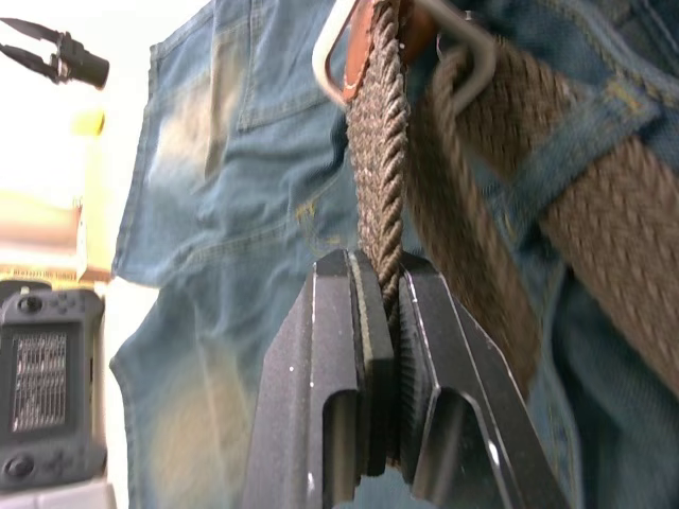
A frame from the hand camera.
[request] Straight-line distance, the surface at column 291, row 372 to the surface at column 415, row 35?
(A) 0.014 meters
(B) 0.026 meters
(C) 0.050 meters
(D) 0.094 meters
[reply] D
[request] does the camera sit more than 0.3 meters from the surface at column 610, row 285
(A) Yes
(B) No
[reply] B
[request] Work out how far the surface at column 291, row 372 is from the camera's viewpoint.
(A) 0.031 meters
(B) 0.119 meters
(C) 0.060 meters
[reply] C
[request] How far is the surface at column 573, row 175 from me, looking through this camera?
(A) 0.346 meters
(B) 0.130 meters
(C) 0.212 meters
[reply] B
[request] What is the Euclidean distance between the surface at column 63, row 202 and the surface at column 573, row 175?
(A) 0.151 meters
(B) 0.605 meters
(C) 0.302 meters
(D) 1.212 meters
[reply] B
